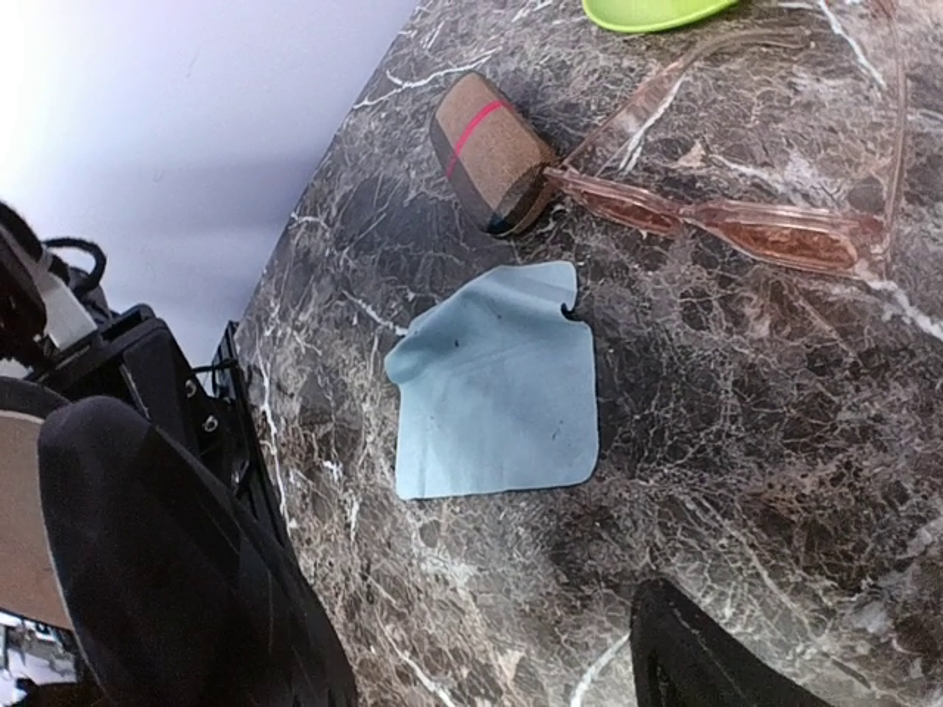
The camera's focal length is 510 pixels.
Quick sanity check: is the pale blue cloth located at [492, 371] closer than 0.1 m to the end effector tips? No
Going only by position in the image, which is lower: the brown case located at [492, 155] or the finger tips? The finger tips.
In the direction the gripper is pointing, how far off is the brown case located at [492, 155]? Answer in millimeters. Roughly 215 mm.
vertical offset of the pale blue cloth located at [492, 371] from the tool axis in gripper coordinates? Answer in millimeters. Down: 33 mm.
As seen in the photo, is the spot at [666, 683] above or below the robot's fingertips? Below.
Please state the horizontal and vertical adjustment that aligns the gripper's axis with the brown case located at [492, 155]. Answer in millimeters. Right: 17 mm, up: 73 mm.
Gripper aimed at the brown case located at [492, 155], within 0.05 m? No
